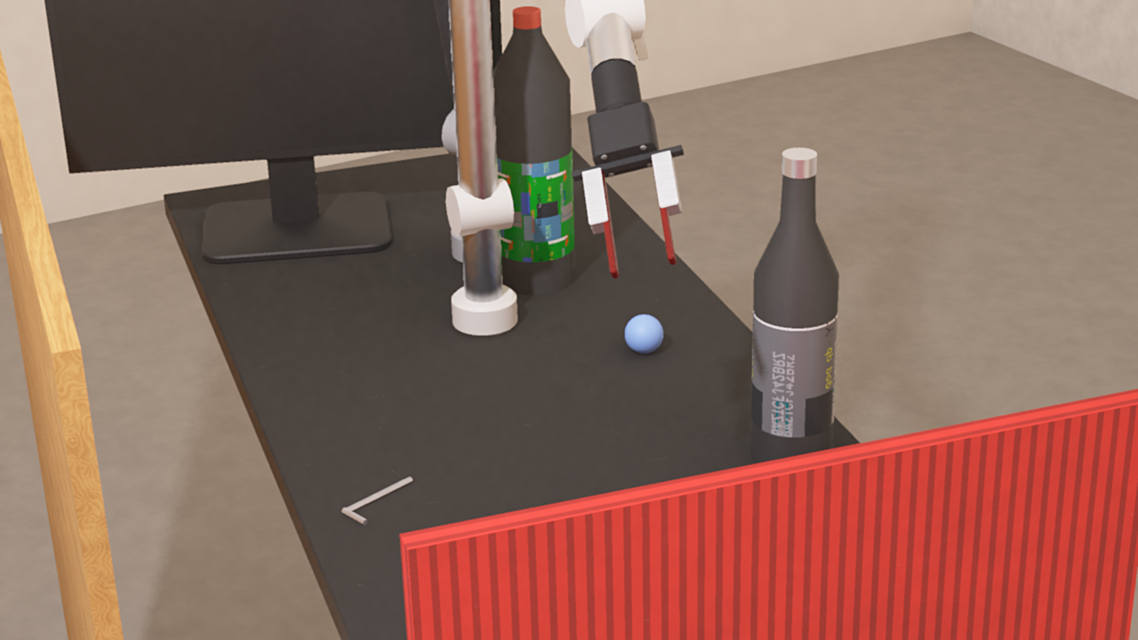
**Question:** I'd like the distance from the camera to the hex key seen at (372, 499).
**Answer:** 1.81 meters

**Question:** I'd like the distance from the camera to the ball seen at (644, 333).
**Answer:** 2.04 meters

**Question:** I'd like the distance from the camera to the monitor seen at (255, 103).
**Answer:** 2.30 meters

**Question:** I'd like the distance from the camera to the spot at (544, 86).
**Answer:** 2.10 meters

